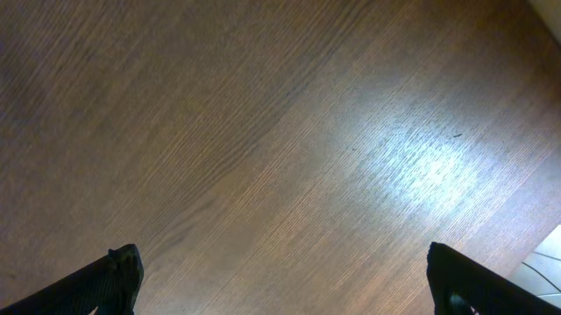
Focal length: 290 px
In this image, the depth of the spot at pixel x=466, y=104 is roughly 31.2 cm.
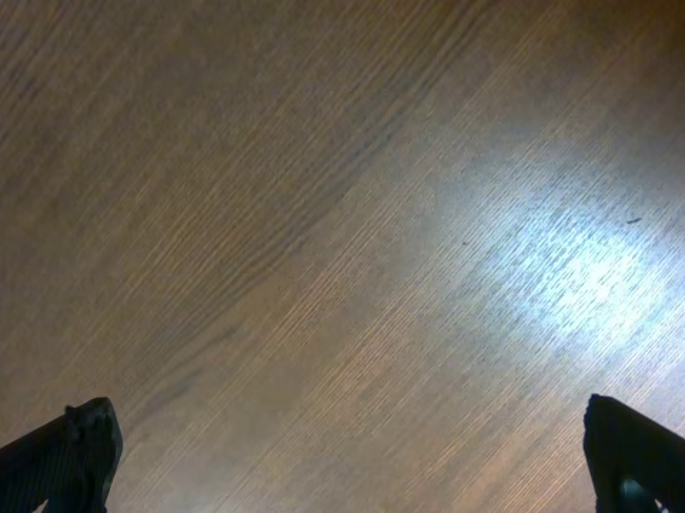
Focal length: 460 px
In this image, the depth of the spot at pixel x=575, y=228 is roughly 31.5 cm.
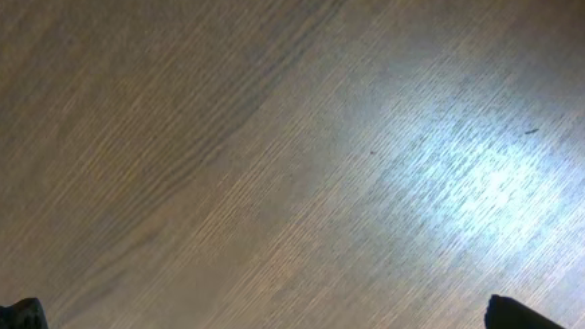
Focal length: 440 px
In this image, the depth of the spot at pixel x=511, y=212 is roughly 34.8 cm.
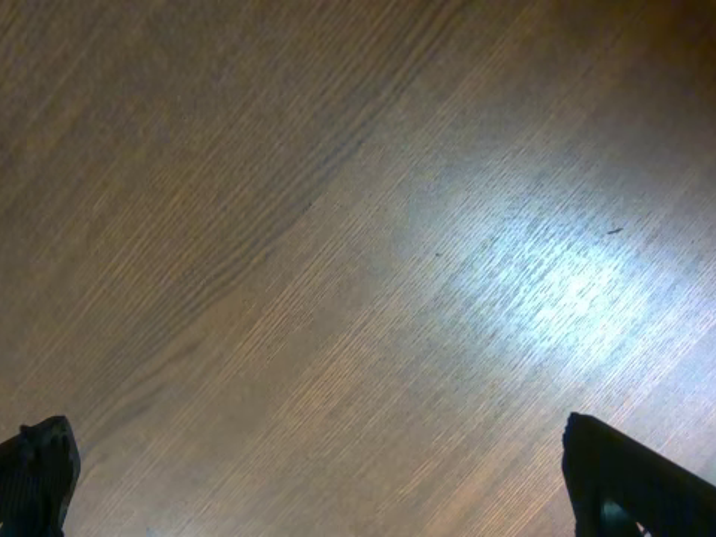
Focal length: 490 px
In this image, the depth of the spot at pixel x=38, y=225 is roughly 25.6 cm.
